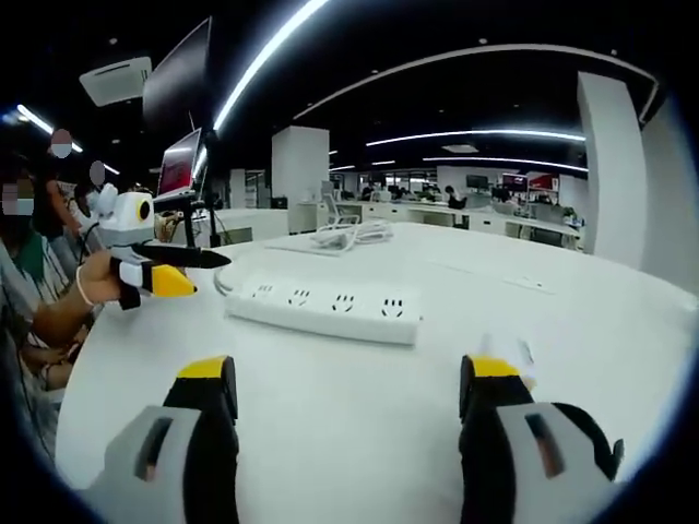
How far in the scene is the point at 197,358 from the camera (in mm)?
157

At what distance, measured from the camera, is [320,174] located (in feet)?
15.63

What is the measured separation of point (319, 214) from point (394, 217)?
1554 millimetres

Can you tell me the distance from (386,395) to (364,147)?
571.3 cm

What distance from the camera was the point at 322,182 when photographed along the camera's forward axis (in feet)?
13.19

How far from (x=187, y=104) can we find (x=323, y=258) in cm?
444.0

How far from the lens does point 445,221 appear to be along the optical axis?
2826mm

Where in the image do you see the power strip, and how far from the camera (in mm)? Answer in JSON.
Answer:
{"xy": [323, 310], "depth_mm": 202}

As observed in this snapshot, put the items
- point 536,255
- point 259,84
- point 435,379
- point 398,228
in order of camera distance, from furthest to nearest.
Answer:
1. point 259,84
2. point 398,228
3. point 536,255
4. point 435,379

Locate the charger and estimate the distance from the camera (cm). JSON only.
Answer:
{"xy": [505, 352], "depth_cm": 15.7}

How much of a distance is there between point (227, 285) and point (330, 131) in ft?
17.98

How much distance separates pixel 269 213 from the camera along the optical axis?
2059mm

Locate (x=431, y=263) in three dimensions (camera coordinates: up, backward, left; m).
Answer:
(-0.005, -0.423, -0.160)

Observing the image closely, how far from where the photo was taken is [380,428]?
0.11 metres

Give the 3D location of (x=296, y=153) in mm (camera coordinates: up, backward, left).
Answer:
(2288, -4428, 1106)

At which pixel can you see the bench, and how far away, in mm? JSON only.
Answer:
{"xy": [328, 437], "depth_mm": 101}

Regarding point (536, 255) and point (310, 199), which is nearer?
point (536, 255)

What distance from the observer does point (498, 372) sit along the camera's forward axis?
7.4 cm

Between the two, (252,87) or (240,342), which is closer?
(240,342)

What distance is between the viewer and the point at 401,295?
0.690 feet
